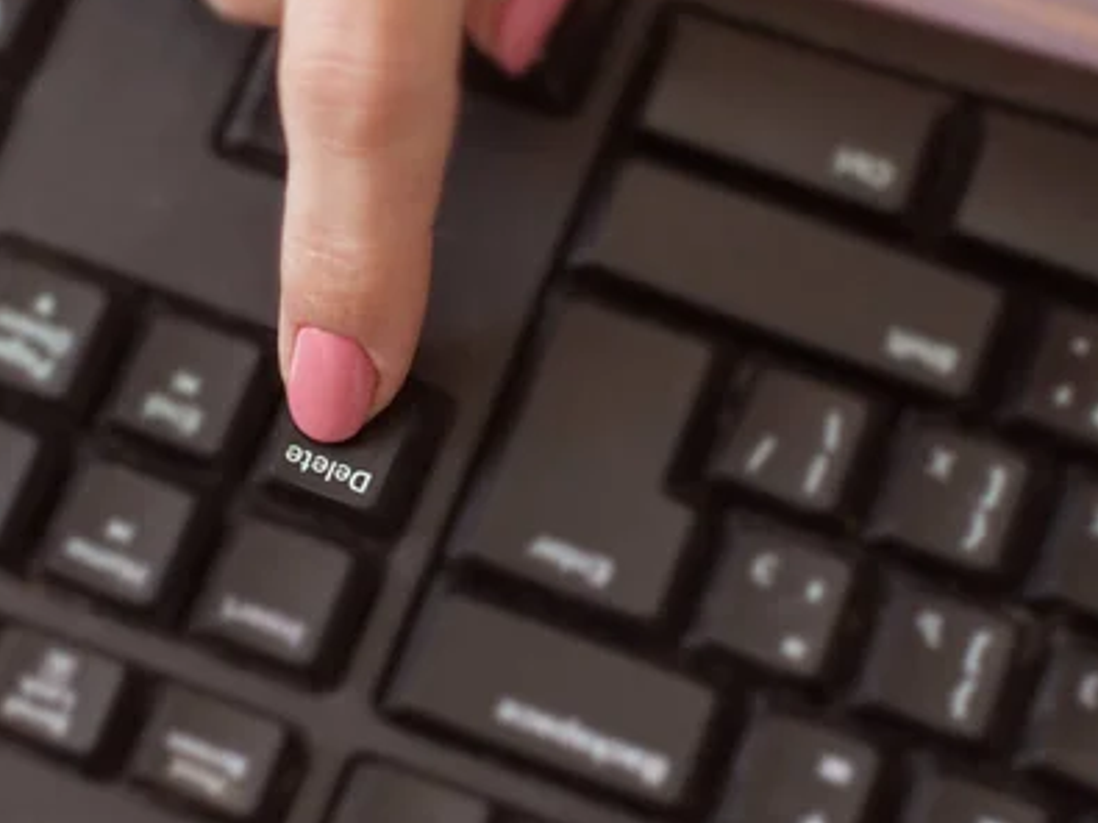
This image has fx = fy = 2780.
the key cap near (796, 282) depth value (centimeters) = 28.3
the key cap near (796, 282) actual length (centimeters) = 4.1
